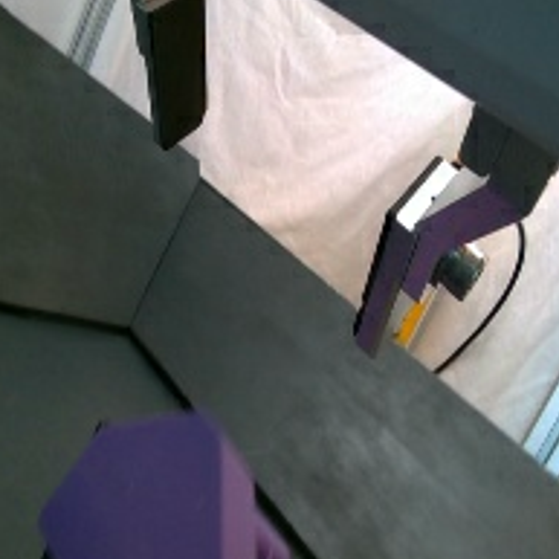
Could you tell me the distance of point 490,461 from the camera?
422 mm

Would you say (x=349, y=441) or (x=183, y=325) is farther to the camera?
(x=183, y=325)

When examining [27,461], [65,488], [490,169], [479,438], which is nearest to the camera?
[490,169]

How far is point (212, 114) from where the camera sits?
2.529ft

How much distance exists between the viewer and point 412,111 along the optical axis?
632mm

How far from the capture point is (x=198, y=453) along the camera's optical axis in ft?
0.39

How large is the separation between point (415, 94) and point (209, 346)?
391 millimetres

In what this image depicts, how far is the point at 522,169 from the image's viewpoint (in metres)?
0.09

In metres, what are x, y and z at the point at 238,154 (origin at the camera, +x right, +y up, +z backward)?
(-0.067, 0.151, -0.738)

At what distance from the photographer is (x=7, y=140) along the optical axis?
14.73 inches

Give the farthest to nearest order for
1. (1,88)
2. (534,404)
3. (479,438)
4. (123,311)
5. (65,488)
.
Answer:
(534,404), (123,311), (479,438), (1,88), (65,488)

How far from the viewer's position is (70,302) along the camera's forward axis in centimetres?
41.2

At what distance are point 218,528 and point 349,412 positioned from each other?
0.34 m

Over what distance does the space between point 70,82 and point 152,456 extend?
0.42 meters

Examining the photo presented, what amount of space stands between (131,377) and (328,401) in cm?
19.1

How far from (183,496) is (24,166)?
1.173 ft

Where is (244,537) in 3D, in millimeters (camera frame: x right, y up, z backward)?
(-10, -57, -131)

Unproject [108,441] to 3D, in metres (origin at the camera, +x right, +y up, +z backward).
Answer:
(-0.049, -0.035, -0.126)

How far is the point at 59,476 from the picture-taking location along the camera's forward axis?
0.26 metres

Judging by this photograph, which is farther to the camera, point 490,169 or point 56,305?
point 56,305

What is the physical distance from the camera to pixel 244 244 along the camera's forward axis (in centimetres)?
56.3

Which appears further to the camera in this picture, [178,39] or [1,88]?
[1,88]
